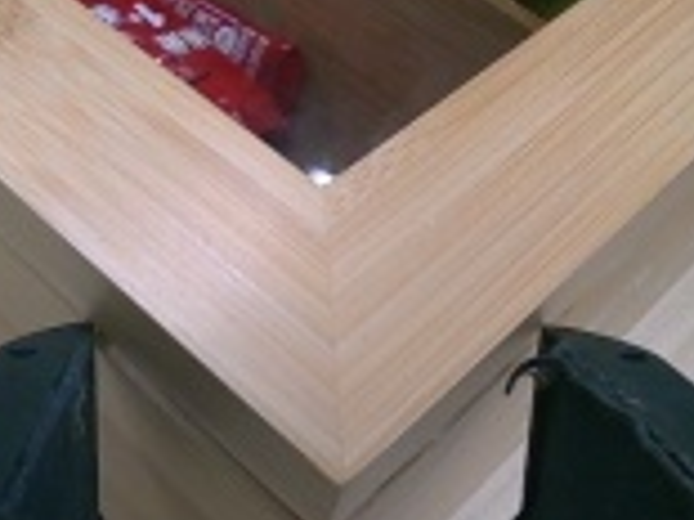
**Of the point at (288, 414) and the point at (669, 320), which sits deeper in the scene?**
the point at (669, 320)

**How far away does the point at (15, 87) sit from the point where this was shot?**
0.104 m

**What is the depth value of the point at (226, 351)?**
0.082 m

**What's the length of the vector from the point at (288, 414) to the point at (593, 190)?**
0.036 m

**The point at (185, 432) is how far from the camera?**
0.087 m

